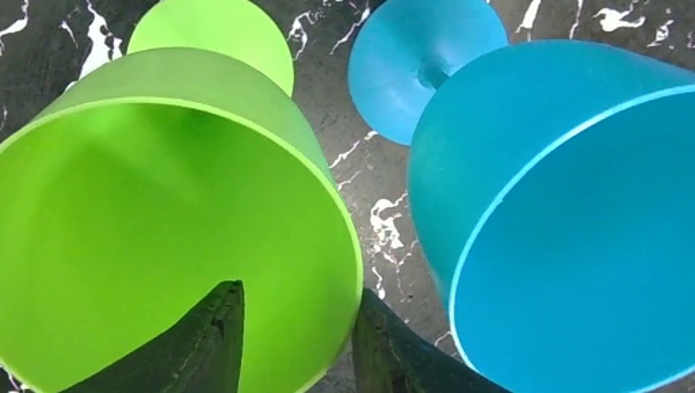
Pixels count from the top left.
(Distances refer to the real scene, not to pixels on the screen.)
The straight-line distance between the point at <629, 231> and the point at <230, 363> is 0.12 metres.
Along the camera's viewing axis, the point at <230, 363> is 0.13 metres out.
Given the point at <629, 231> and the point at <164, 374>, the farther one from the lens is the point at <629, 231>.
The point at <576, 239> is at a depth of 0.19 metres.
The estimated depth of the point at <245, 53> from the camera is 0.26 metres.
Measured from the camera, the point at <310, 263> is 0.15 metres away.
